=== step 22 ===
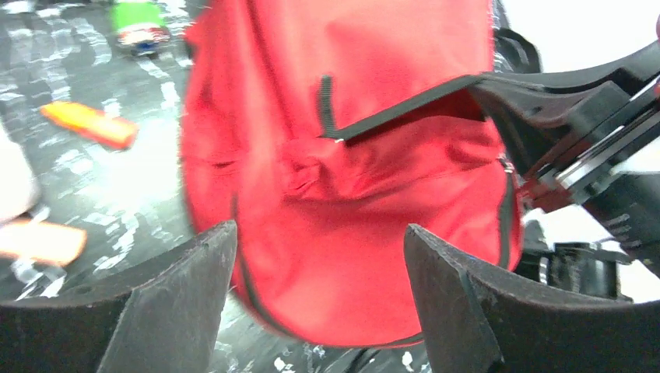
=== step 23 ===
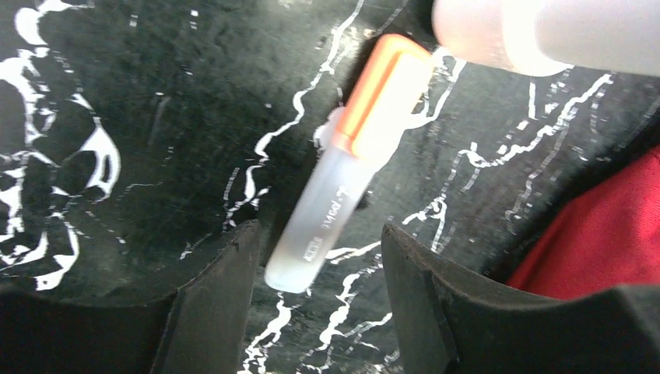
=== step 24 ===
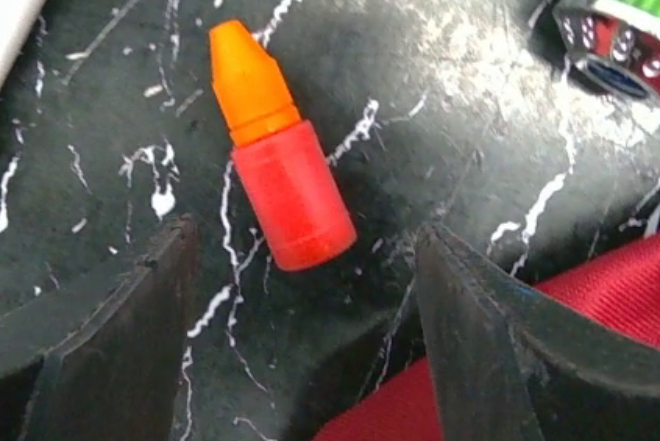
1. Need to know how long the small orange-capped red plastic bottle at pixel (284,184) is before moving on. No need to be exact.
6 centimeters.
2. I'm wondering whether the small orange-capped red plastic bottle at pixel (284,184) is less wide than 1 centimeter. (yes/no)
No.
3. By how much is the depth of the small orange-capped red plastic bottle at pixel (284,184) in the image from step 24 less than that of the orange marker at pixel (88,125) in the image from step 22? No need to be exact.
11 centimeters.
